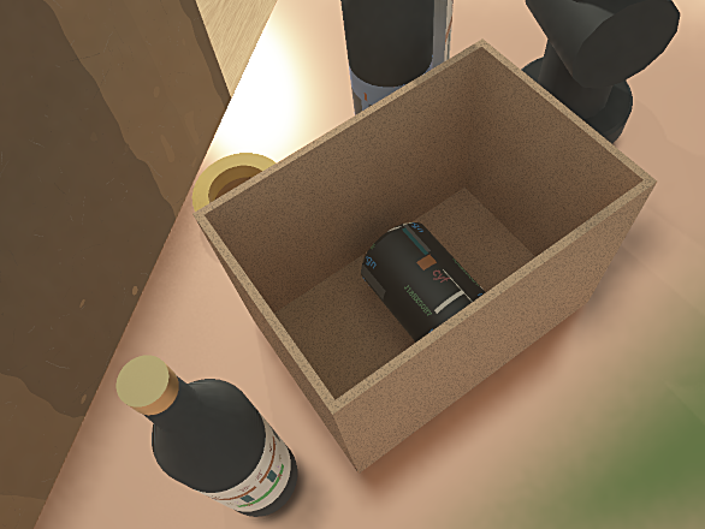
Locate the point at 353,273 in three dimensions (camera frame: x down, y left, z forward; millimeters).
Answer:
(10, -1, 708)

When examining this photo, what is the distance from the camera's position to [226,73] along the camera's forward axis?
184.3 centimetres

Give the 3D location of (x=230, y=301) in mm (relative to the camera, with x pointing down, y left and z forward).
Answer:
(41, 138, 709)

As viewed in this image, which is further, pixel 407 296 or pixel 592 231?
pixel 407 296

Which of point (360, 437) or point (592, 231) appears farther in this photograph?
point (360, 437)

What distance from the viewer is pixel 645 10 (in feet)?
1.93

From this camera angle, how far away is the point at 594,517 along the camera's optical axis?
22.55 inches

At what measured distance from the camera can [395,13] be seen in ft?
1.83

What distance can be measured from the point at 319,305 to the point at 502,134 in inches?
10.39

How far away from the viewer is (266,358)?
2.206 ft

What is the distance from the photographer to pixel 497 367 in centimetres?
63.5

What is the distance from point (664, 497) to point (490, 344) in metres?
0.22

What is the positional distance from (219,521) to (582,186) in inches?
17.92

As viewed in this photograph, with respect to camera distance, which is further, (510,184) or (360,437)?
(510,184)

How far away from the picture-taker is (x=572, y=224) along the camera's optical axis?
1.962 feet

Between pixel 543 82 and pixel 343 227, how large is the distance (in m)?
0.30

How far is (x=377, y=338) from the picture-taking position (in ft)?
2.19
